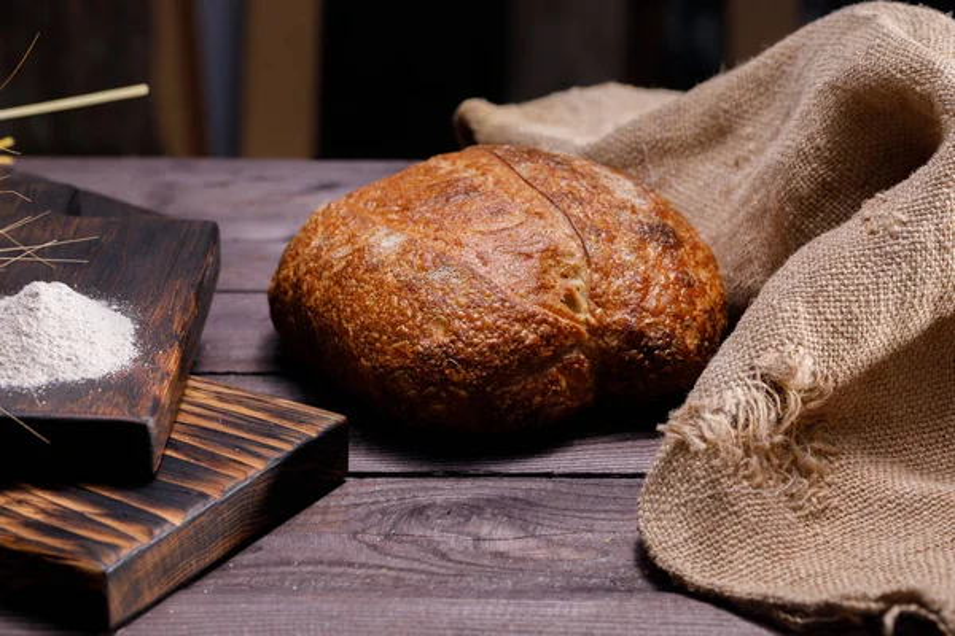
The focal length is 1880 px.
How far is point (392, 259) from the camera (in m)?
0.956
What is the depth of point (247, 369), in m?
1.038
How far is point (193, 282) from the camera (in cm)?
98.2
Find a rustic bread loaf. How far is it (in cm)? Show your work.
Position in the image: (502, 290)
Edges: (269, 290), (721, 293)
Size in pixels = √((721 - 269)² + (293 - 290)²) = 452 px
True size ≈ 23.0 cm
Distance = focal length · true size / size in pixels = 1880 · 23.0 / 452 = 95.7 cm
